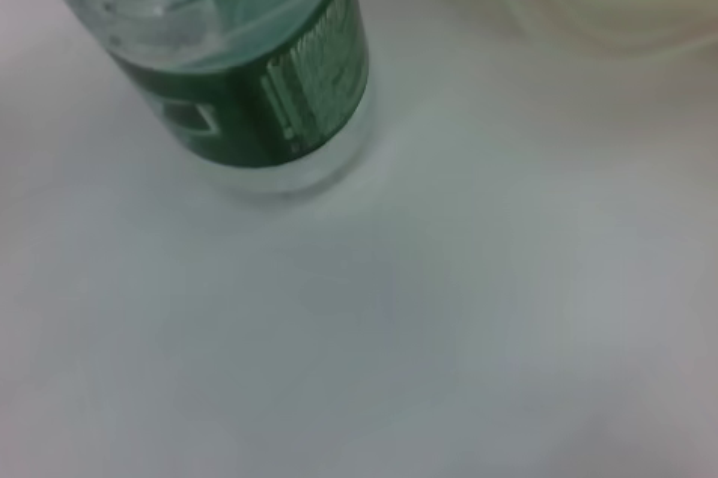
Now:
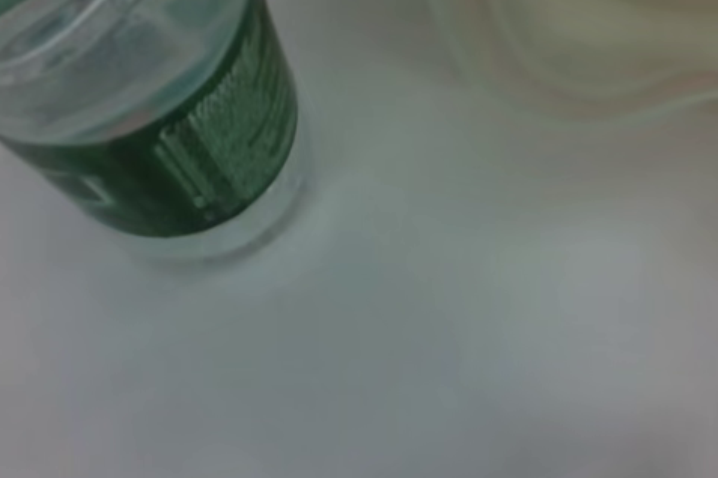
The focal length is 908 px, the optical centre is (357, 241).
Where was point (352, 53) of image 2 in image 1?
[414, 16]
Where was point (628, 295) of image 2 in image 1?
[659, 228]
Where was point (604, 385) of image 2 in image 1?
[636, 306]
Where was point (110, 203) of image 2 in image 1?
[216, 132]
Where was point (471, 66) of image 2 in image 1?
[521, 28]
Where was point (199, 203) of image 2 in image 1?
[288, 134]
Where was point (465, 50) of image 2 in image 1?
[515, 14]
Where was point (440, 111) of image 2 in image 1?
[492, 68]
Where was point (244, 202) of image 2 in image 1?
[323, 137]
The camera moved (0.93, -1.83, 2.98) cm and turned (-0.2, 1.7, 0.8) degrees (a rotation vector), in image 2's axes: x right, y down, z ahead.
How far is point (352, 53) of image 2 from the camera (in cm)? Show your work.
Same point in image 1: (414, 16)
Lens distortion: small
With the camera's turn undone = (414, 16) rotated by (0.2, -1.7, -0.8) degrees = (384, 12)
Parallax in y = 12 − 53 = -41 px
Pixels from centre = 12 − 241 = -229 px
Depth = (focal length × move down − pixels from centre × move ahead) / parallax = (908 × (-1.83) − (-229) × 2.98) / (-41) = (-1661.64 − (-682.42)) / (-41) = -979.22 / (-41) = 23.9 cm
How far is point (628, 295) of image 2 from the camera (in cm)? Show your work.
Same point in image 1: (659, 228)
Lens distortion: small
With the camera's turn undone = (659, 228) rotated by (0.2, -1.7, -0.8) degrees = (629, 221)
Parallax in y = 221 − 295 = -74 px
Pixels from centre = 221 − 241 = -20 px
Depth = (focal length × move down − pixels from centre × move ahead) / parallax = (908 × (-1.83) − (-20) × 2.98) / (-74) = (-1661.64 − (-59.6)) / (-74) = -1602.04 / (-74) = 21.6 cm
